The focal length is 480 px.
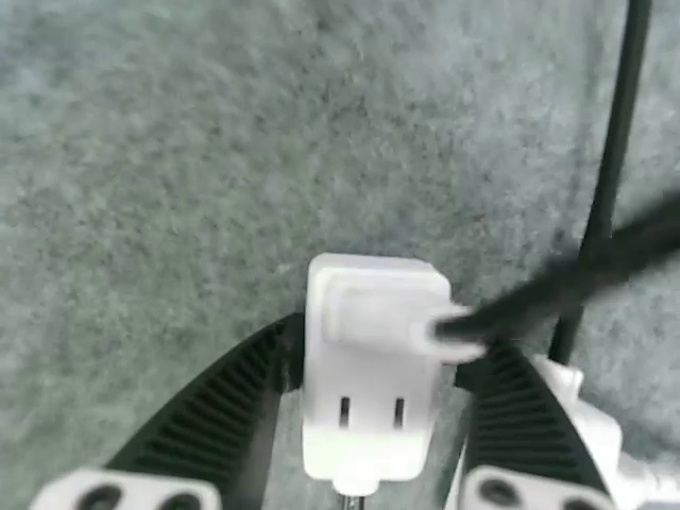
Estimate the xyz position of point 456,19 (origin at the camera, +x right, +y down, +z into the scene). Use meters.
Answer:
(0.024, -0.054, 0.111)

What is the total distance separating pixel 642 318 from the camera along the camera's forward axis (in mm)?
130

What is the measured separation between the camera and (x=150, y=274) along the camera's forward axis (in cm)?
11.4

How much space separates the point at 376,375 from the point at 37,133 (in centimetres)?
9.1

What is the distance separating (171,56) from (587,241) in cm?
10.7

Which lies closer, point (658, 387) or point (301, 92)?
point (301, 92)

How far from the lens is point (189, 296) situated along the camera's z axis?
0.116 metres

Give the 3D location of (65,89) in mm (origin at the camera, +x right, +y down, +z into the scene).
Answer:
(-62, -36, 105)

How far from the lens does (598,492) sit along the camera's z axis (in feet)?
0.237

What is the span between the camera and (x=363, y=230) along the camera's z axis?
11.7cm

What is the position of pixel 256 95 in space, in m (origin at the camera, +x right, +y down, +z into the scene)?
(-0.021, -0.037, 0.109)

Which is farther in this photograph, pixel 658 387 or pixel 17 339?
pixel 658 387

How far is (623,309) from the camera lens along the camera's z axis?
0.129m

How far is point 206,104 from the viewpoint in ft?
0.356

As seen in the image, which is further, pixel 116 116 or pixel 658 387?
pixel 658 387

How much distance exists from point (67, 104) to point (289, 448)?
3.84 inches

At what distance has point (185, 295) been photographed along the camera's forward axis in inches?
4.56

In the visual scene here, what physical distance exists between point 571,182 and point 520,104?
0.023m

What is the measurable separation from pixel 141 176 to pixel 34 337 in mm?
47

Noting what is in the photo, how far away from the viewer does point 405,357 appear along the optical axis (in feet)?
0.331

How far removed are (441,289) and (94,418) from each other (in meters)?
0.091
